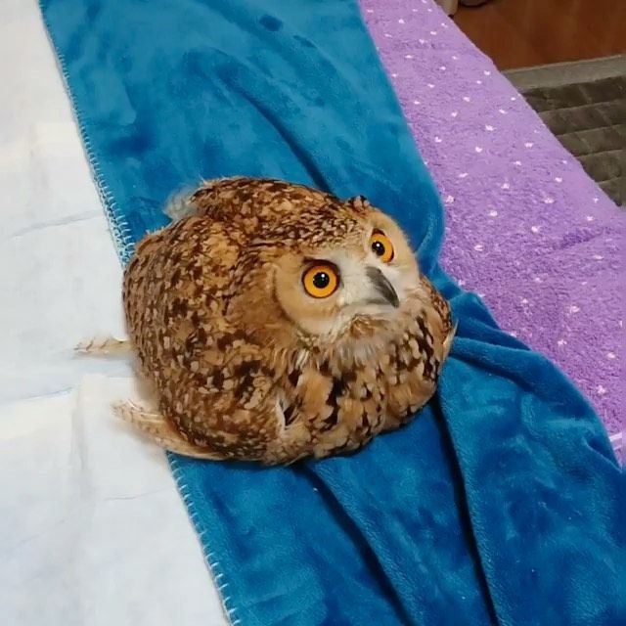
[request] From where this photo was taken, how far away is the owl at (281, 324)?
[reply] ~42.9 inches.
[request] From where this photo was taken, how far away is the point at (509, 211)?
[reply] ~54.7 inches.
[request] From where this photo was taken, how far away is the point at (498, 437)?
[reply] ~46.2 inches.
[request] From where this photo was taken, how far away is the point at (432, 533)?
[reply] ~44.6 inches.
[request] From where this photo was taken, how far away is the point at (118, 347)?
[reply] ~50.3 inches.
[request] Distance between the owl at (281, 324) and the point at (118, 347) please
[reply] ~9.5 inches.
